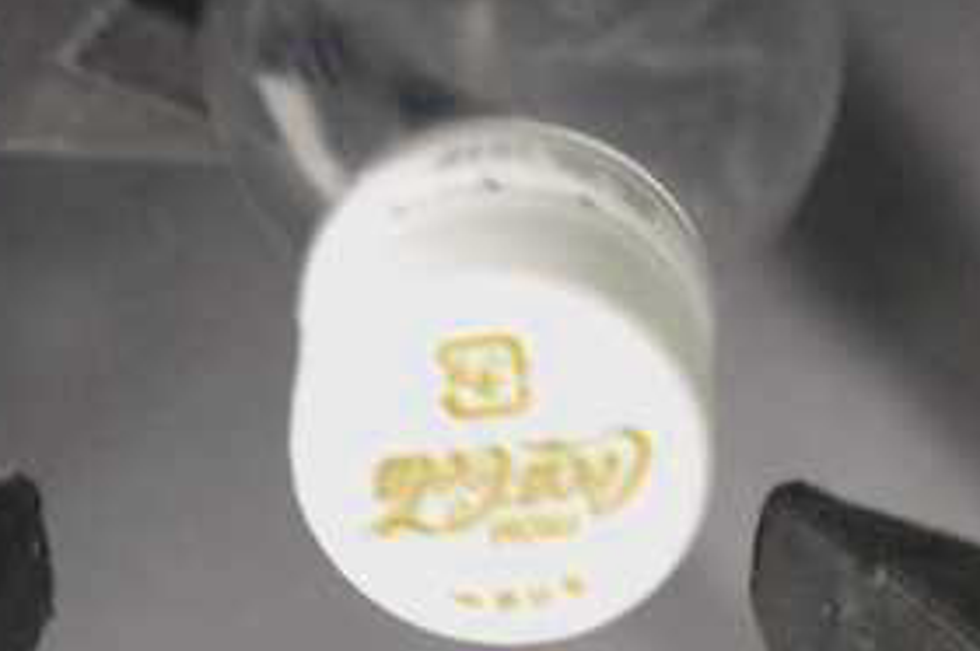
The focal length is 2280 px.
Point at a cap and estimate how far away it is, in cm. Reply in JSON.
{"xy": [502, 435], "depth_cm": 16.1}
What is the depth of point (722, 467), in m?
0.383
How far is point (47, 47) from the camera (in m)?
0.249
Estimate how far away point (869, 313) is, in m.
0.367
